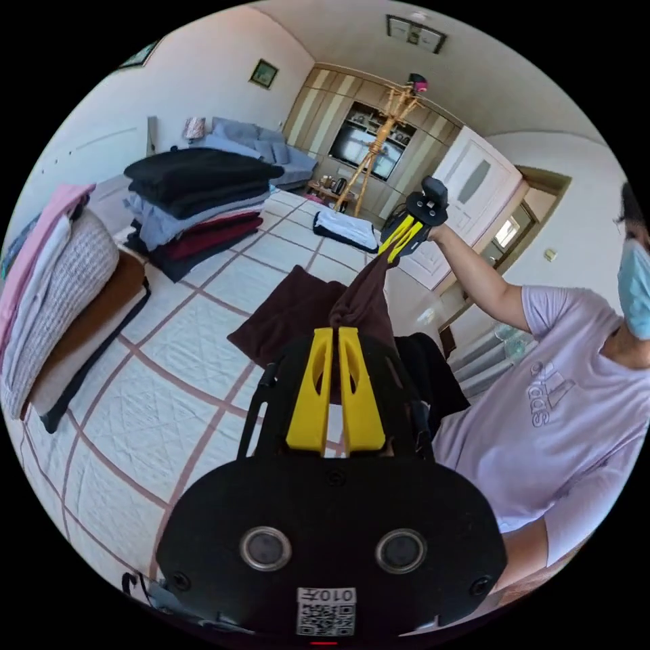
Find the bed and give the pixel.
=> <183, 365>
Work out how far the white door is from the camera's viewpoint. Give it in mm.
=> 1418 mm
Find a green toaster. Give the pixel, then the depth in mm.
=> Not found
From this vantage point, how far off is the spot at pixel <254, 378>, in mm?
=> 293 mm
